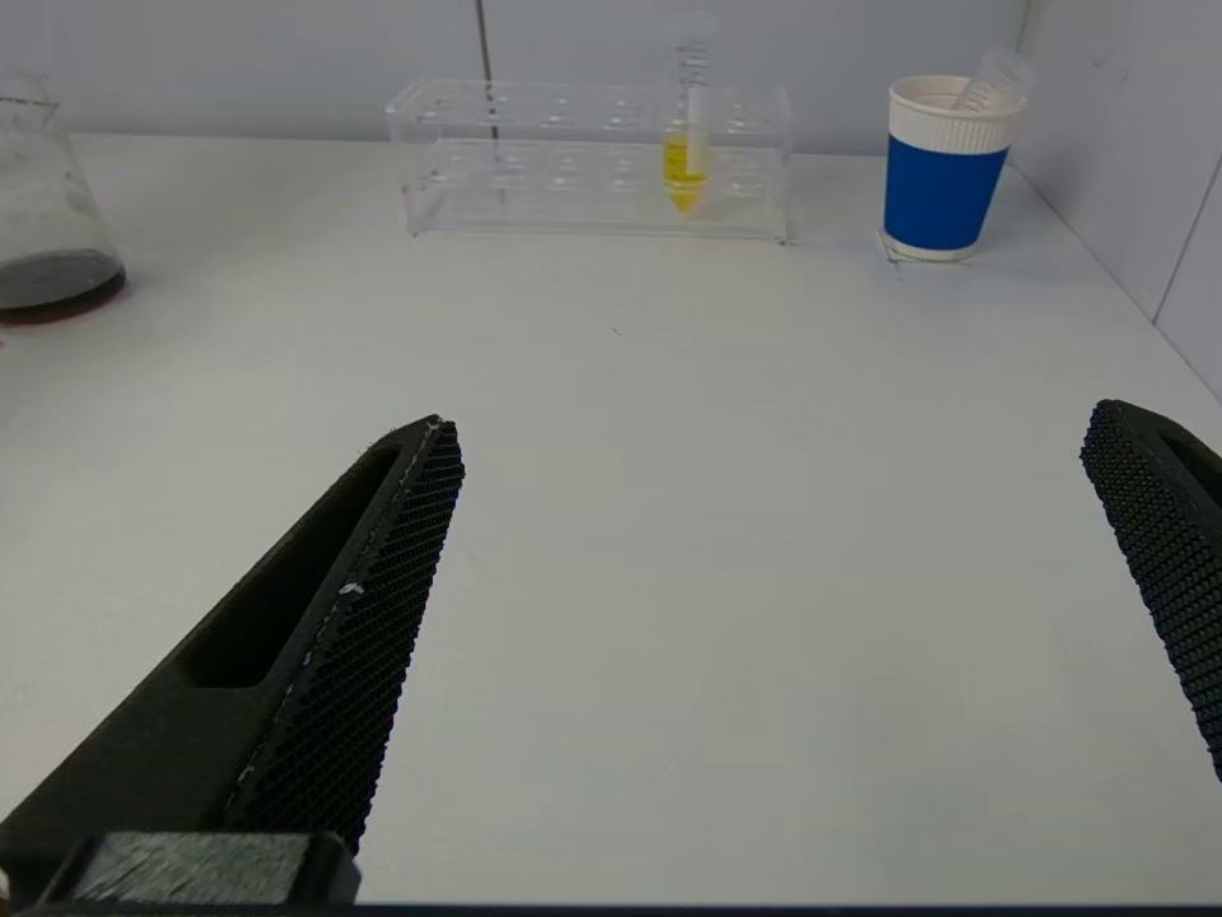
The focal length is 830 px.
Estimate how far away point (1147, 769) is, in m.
0.240
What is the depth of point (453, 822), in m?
0.220
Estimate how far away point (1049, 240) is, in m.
0.544
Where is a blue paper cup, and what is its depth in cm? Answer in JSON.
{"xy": [948, 142], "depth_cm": 45.3}
